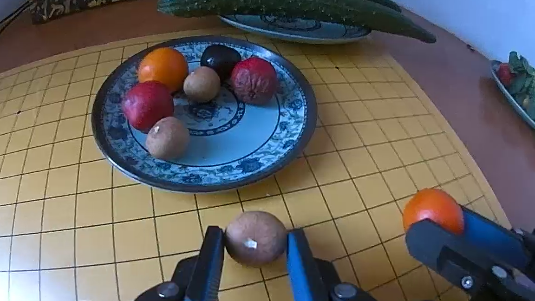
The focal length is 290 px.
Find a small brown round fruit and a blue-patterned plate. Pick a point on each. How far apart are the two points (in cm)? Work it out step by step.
Small brown round fruit: pixel (255, 236), depth ≈ 11.4 cm
Blue-patterned plate: pixel (239, 141), depth ≈ 17.5 cm
Gap across the image ≈ 4.3 cm
Depth gap = 17.5 - 11.4 = 6.1 cm
Straight-line distance = sqrt(gap across the image^2 + depth gap^2) = sqrt(4.3^2 + 6.1^2) = 7.5 cm
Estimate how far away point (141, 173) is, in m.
0.143
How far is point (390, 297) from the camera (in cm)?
12.7
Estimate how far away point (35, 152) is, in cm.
15.8
